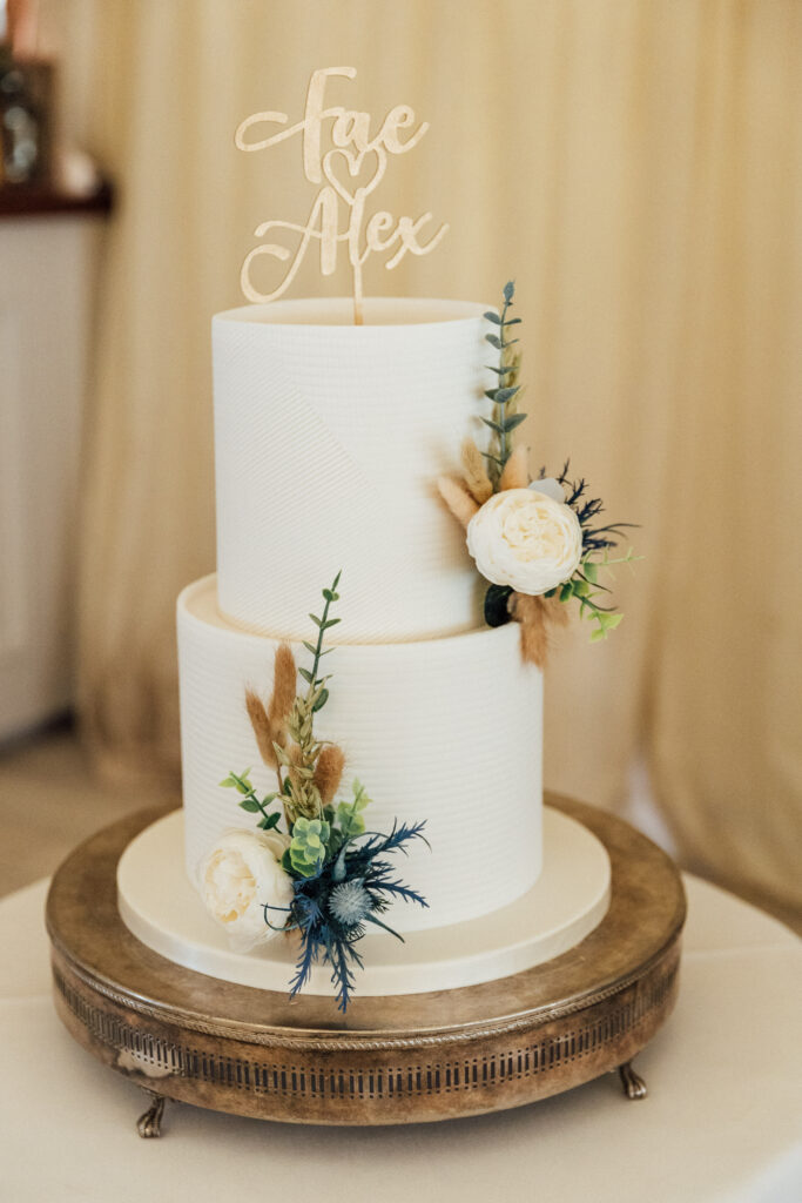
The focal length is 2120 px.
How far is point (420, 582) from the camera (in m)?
1.221
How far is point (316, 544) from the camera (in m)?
1.206
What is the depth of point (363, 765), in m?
1.203
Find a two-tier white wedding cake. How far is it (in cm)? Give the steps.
Pixel: (388, 670)
Edges: (339, 300), (383, 993)
Apparent span = sqrt((383 - 339)**2 + (993 - 300)**2) = 694 px
Actual span ~ 39.7 cm
Distance from the camera = focal length * actual span / apparent span = 2120 * 39.7 / 694 = 121.3 cm
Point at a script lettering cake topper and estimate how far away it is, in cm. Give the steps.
Pixel: (338, 188)
Edges: (343, 67), (355, 322)
Apparent span = sqrt((355 - 343)**2 + (322 - 67)**2) = 255 px
Actual span ~ 15.0 cm
Distance from the camera = focal length * actual span / apparent span = 2120 * 15.0 / 255 = 124.7 cm
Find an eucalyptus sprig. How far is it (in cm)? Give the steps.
Pixel: (304, 724)
Edges: (292, 820), (338, 572)
Apparent span = sqrt((338 - 292)**2 + (820 - 572)**2) = 252 px
Actual span ~ 13.8 cm
Distance from the camera = focal length * actual span / apparent span = 2120 * 13.8 / 252 = 116.1 cm
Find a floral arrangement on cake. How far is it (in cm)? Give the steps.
Pixel: (311, 840)
Edges: (322, 591), (341, 1009)
Apparent span = sqrt((341 - 322)**2 + (1009 - 591)**2) = 418 px
Actual span ~ 23.0 cm
Distance from the camera = focal length * actual span / apparent span = 2120 * 23.0 / 418 = 116.7 cm
